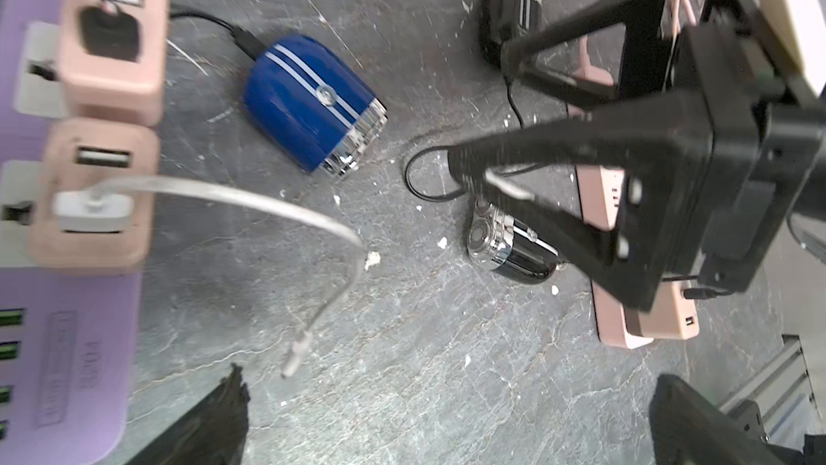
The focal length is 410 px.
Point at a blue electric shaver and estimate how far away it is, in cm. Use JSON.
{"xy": [312, 101], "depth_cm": 20.7}
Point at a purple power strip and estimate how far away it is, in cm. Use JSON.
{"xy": [21, 330], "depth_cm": 13.4}
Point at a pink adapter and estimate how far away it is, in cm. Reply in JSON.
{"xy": [111, 39], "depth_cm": 11.7}
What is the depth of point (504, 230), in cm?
26.6
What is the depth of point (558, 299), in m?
0.328
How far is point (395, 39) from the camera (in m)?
0.287
